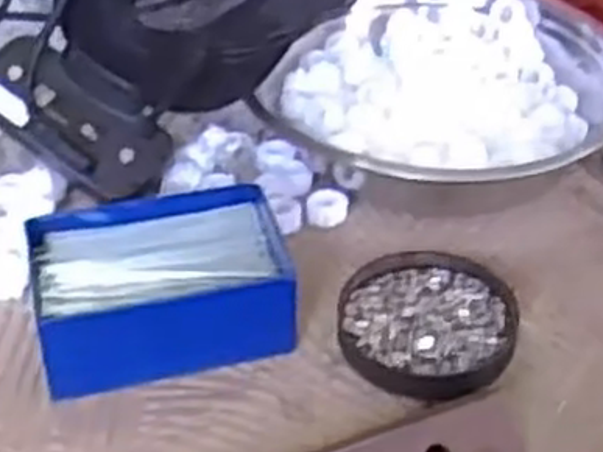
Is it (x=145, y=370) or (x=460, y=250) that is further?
(x=460, y=250)

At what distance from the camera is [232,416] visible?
1.637ft

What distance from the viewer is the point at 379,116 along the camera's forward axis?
0.607 metres

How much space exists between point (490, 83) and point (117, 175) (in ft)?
0.750

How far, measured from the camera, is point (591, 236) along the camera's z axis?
0.593 m

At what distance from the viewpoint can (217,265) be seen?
52.9 centimetres

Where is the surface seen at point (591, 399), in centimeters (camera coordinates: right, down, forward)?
(13.3, 8.1, 50.1)

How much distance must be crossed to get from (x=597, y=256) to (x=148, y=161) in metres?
0.243

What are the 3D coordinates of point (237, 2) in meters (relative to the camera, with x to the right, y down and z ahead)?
(-0.030, -0.110, 0.546)

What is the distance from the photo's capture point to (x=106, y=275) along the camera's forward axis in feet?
1.725

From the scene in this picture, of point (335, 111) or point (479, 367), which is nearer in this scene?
point (479, 367)

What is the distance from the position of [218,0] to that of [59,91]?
0.107m

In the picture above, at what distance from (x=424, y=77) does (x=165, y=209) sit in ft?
0.646

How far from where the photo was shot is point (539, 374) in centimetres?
51.0

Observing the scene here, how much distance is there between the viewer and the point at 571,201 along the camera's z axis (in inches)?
24.45

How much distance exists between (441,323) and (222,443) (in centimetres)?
11.9

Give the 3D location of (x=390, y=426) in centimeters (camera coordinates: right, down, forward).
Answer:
(3.9, 8.6, 48.3)

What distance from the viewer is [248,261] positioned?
53.0cm

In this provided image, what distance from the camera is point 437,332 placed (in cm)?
52.8

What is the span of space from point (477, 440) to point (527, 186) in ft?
0.675
